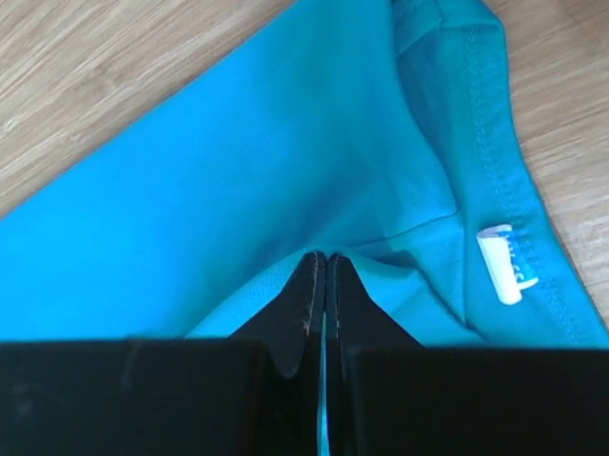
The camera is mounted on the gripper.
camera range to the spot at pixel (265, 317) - 96mm
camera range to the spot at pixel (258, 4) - 179mm
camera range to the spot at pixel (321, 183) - 200mm
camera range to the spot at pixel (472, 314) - 197mm
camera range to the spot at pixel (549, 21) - 146mm
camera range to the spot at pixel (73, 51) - 221mm
